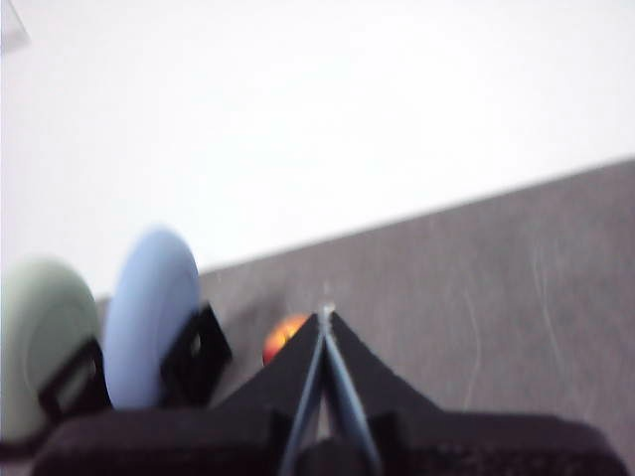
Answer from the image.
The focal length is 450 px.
From the camera's viewpoint, the closer of the point at 573,191 and the point at 158,194 is the point at 573,191.
Along the camera's viewing axis, the point at 9,149 is 81.9 centimetres out.
As for the point at 407,353 and the point at 451,168, the farther away is the point at 451,168.
Between the point at 222,299 and the point at 560,313, the one more in the foreground is the point at 560,313.
